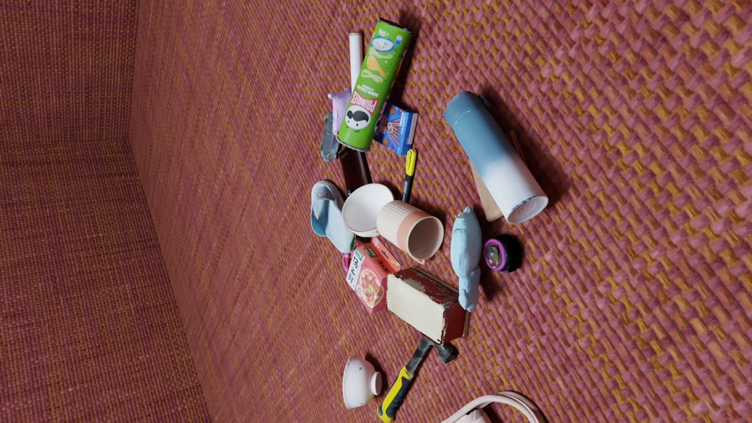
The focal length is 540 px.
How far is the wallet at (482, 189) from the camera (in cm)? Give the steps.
Opposite edges: (513, 130), (488, 221)
Physical size parallel to the image plane ≈ 14.6 cm
Apparent size = √((513 - 488)² + (221 - 130)²) = 94 px
Distance = focal length × physical size / apparent size = 540 × 14.6 / 94 = 83.9 cm
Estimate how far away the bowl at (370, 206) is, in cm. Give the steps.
Opposite edges: (379, 183), (357, 235)
Physical size parallel to the image plane ≈ 11.4 cm
Apparent size = √((379 - 357)² + (235 - 183)²) = 56 px
Distance = focal length × physical size / apparent size = 540 × 11.4 / 56 = 109.9 cm
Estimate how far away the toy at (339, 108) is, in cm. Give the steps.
Opposite edges: (330, 92), (336, 136)
Physical size parallel to the image plane ≈ 9.5 cm
Apparent size = √((336 - 330)² + (136 - 92)²) = 44 px
Distance = focal length × physical size / apparent size = 540 × 9.5 / 44 = 116.6 cm
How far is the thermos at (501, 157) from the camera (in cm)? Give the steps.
Opposite edges: (453, 97), (530, 219)
Physical size parallel to the image plane ≈ 21.3 cm
Apparent size = √((530 - 453)² + (219 - 97)²) = 144 px
Distance = focal length × physical size / apparent size = 540 × 21.3 / 144 = 79.9 cm
